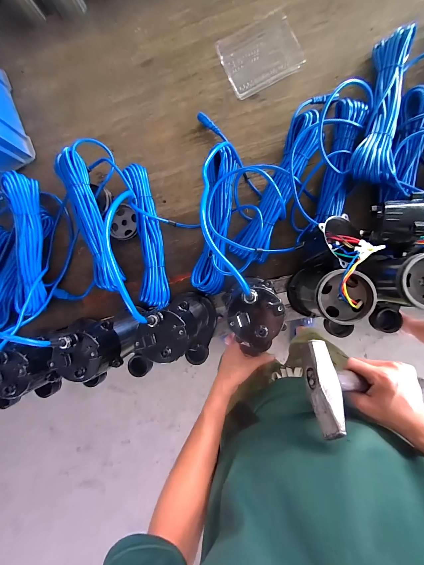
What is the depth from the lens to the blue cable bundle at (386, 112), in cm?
48.7
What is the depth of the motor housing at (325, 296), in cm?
45.3
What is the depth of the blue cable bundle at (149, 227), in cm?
56.7
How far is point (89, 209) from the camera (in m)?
0.54
